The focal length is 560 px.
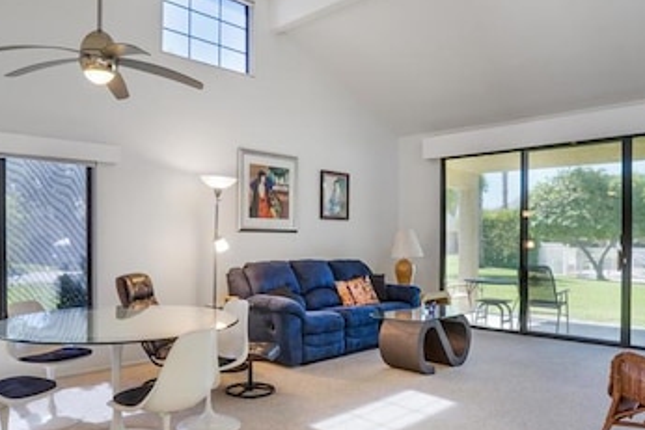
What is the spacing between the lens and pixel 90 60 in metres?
3.16

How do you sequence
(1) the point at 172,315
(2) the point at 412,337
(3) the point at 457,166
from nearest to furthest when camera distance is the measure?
(1) the point at 172,315 → (2) the point at 412,337 → (3) the point at 457,166

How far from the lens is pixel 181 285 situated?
18.4 feet

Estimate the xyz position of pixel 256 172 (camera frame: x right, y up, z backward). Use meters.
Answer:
(-0.76, 0.47, -6.38)

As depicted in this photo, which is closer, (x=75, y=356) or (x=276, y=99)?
(x=75, y=356)

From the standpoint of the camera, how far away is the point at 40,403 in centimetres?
393

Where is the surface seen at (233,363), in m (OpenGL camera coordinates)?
(-0.56, -0.94, -3.40)

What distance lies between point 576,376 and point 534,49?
10.8 feet

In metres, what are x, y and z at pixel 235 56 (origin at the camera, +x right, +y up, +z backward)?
(-0.99, 1.77, -6.48)

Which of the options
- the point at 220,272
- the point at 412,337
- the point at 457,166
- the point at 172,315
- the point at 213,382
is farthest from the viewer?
the point at 457,166

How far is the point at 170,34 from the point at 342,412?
164 inches

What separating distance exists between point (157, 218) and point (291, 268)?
5.03ft

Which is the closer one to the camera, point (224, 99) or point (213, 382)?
point (213, 382)

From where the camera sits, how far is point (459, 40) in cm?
617

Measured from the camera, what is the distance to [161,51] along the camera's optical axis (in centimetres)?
567

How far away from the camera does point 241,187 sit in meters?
6.20

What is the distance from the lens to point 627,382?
2928 mm

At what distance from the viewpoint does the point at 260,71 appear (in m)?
6.56

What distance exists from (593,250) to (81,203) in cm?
547

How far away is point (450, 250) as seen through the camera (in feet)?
25.2

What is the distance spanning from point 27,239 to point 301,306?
2453 millimetres

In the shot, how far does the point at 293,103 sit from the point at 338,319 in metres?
2.84

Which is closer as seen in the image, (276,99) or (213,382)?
(213,382)
